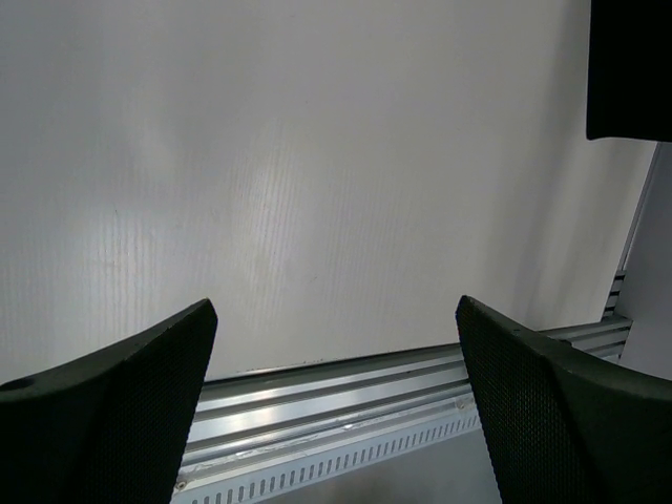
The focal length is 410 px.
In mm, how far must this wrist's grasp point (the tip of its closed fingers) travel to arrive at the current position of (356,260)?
245

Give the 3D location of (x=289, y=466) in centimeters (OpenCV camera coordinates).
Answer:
(-5.2, 21.9, 42.2)

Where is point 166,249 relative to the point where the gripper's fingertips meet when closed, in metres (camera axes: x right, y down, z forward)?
(-0.126, -0.022, 0.151)

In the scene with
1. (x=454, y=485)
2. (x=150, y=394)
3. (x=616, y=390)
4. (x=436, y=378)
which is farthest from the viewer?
(x=454, y=485)

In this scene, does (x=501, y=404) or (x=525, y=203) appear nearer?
(x=501, y=404)

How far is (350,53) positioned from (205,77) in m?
0.120

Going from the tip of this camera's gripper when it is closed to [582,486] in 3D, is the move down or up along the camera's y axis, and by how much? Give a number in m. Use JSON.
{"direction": "down", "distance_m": 0.024}

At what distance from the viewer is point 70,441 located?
71mm

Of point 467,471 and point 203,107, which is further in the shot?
point 467,471

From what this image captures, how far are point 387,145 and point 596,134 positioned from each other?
13.06 inches

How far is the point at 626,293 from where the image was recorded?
758mm

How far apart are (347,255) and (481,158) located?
18.9 cm

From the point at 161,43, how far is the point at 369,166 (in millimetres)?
187

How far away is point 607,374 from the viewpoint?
7.6 cm

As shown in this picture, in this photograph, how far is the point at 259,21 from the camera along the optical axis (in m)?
0.290

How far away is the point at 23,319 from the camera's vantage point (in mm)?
268

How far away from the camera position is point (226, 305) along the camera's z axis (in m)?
0.338

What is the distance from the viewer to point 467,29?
0.386 m

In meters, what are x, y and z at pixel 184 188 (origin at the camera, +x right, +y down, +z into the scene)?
(-0.112, -0.048, 0.295)

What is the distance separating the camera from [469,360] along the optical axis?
0.134m

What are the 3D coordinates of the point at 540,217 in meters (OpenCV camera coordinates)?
(0.259, -0.048, 0.527)

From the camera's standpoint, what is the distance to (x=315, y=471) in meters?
0.445

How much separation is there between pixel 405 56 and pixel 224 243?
0.226 metres

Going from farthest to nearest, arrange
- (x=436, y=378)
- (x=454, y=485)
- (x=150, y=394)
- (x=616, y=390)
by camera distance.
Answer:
(x=454, y=485), (x=436, y=378), (x=150, y=394), (x=616, y=390)

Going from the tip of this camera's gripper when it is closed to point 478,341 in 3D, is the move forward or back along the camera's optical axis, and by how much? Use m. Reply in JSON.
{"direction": "back", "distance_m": 0.025}

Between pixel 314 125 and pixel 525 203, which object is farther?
pixel 525 203

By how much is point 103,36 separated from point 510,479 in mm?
303
